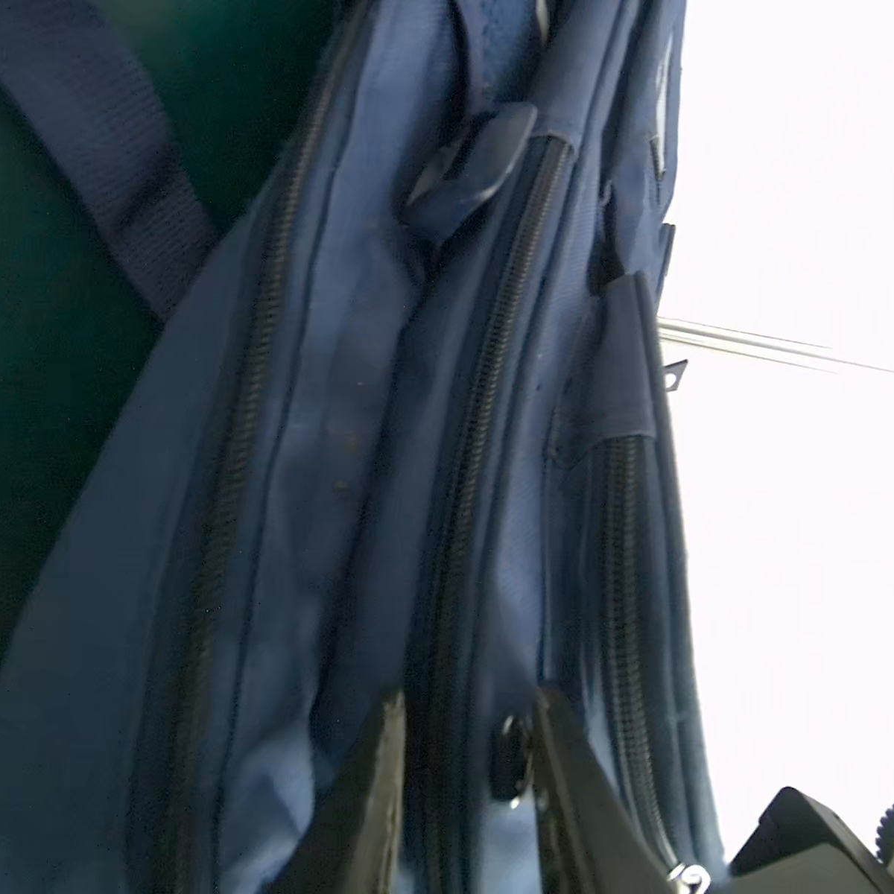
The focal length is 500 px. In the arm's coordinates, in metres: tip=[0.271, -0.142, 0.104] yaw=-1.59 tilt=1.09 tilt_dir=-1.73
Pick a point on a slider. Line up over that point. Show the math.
Slider: pixel (510, 761)
Going straight down, the gripper lands at: (471, 718)
Gap right in the picture ≈ -0.003 m
Gap up in the picture ≈ -0.002 m
Picture right, in the arm's axes = (cos(yaw), sin(yaw)) = (cos(-1.59), sin(-1.59)) = (-0.019, -1.000)
Picture up, in the arm's axes = (-sin(yaw), cos(yaw)) = (1.000, -0.019)
Move = gap right × picture right + gap up × picture up = -0.003 × (-0.019, -1.000) + (-0.002) × (1.000, -0.019) = (-0.002, 0.003) m
Target = tip + move = (0.271, -0.142) + (-0.002, 0.003) = (0.269, -0.139) m
Length of the move = √((-0.002)² + 0.003²) = 0.004 m
Lined up before moving (within 0.02 m)? 0.004 < 0.02, so yes
